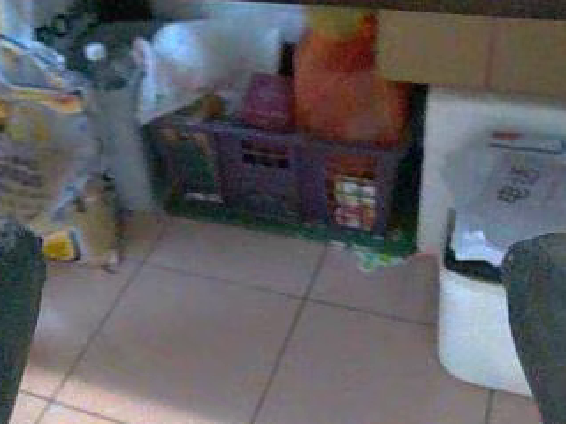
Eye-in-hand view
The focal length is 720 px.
Input: In this picture, how far from the camera is the spot at pixel (45, 214)? Reply in plain English.
Output: Depth: 1.12 m.
Input: depth from camera for the spot at pixel (158, 20)
Reply in plain English.
Output: It's about 1.28 m away.
Input: If you measured from the camera, would the spot at pixel (248, 27) or the spot at pixel (503, 159) be closer? Reply in plain English.
Output: The spot at pixel (503, 159) is nearer.
Input: what is distance of the spot at pixel (434, 419) to the camera
Reply in plain English.
Output: Somewhere near 0.91 m.
Input: Please tell me the depth of the spot at pixel (255, 391) as seen from the camera. Reply in plain English.
Output: Roughly 0.96 m.
Input: Find the depth of the spot at pixel (363, 244). Reply in plain English.
Output: It's 1.14 m away.
